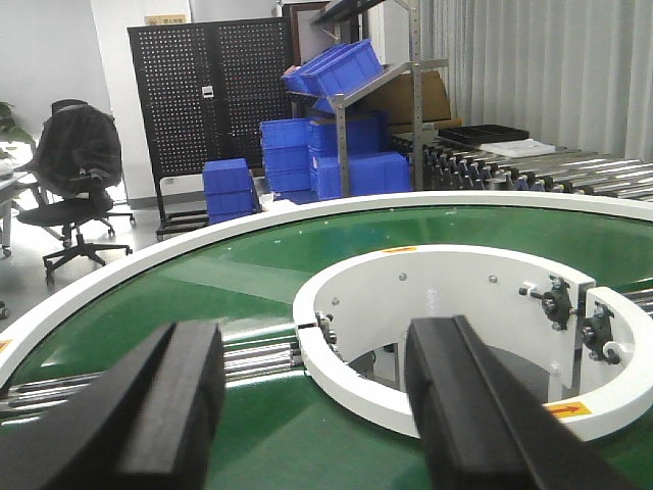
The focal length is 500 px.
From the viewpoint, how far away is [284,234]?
1517mm

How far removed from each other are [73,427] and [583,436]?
66.6 centimetres

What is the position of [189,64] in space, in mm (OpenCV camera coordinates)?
(-1017, -1301, 4127)

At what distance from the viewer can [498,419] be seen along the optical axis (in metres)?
0.09

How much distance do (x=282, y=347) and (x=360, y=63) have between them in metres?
2.00

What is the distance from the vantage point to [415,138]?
2.51 m

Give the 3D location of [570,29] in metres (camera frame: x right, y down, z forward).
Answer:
(1.341, -1.019, 2.647)

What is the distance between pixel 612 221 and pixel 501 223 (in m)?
0.28

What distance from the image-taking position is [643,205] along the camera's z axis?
137.9 centimetres

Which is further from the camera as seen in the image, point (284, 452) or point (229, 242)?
point (229, 242)

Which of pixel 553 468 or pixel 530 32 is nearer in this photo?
pixel 553 468

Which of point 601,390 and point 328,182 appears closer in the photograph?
point 601,390

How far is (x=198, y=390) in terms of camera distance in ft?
0.33

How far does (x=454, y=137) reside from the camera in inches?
120.14

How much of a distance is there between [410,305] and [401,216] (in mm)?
454

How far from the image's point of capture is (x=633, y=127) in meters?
2.35

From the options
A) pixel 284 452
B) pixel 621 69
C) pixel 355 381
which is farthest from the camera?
pixel 621 69

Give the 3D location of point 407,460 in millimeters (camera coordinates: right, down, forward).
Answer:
(112, 283, 606)

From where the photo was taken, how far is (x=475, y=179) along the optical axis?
248.5 centimetres

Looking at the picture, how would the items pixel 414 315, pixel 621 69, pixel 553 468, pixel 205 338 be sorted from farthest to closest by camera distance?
pixel 621 69
pixel 414 315
pixel 205 338
pixel 553 468

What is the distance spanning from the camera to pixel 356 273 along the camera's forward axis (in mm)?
1131

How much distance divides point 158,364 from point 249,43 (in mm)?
4348

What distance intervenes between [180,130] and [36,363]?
140.52 inches
